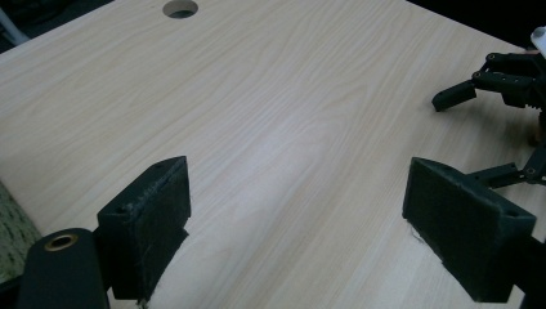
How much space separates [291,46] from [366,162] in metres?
0.187

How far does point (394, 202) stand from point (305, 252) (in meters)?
0.098

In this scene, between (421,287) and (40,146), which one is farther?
(40,146)

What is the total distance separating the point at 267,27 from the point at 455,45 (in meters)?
0.264

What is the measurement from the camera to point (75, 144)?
0.895 feet

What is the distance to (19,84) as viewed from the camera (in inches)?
12.18

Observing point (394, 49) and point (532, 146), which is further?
point (394, 49)

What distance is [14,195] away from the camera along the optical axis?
0.243 m

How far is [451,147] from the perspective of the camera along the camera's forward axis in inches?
11.71

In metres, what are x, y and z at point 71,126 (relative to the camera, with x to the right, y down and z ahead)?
(-0.206, -0.029, 0.283)

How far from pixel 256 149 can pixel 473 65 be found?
317 millimetres

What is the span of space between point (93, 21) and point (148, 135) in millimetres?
218

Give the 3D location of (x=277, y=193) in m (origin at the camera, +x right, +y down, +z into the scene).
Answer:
(0.004, 0.036, 0.257)

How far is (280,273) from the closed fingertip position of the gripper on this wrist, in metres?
0.139

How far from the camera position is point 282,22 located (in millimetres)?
394

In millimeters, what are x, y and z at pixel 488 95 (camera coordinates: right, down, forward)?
(264, -72, 340)

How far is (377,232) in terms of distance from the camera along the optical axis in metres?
0.244

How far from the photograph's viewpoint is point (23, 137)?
0.274m

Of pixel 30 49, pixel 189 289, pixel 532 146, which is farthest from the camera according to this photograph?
pixel 30 49

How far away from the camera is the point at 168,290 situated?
211 mm

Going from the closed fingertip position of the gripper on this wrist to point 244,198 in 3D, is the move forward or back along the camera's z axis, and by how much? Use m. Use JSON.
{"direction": "forward", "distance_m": 0.139}

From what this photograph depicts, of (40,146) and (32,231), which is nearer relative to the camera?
(32,231)

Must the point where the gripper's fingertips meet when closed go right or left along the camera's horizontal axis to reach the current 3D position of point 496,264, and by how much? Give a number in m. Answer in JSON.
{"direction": "right", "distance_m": 0.042}

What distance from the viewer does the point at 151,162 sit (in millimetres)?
266

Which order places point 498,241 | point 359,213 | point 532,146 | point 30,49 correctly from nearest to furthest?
point 498,241 < point 359,213 < point 532,146 < point 30,49

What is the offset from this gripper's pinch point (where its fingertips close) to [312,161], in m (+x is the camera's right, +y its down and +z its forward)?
(0.029, -0.001, 0.164)

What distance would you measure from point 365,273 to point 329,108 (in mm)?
173
